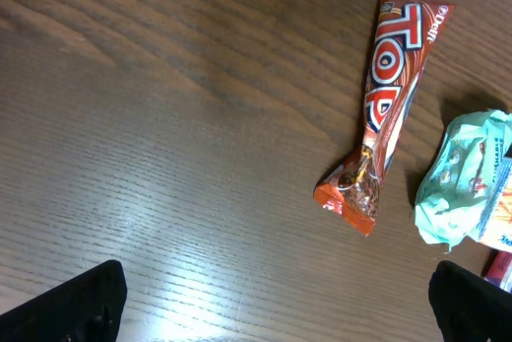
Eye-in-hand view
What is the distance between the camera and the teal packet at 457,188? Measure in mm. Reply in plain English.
Somewhere near 242 mm.
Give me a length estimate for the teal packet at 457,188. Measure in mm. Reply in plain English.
About 112 mm.
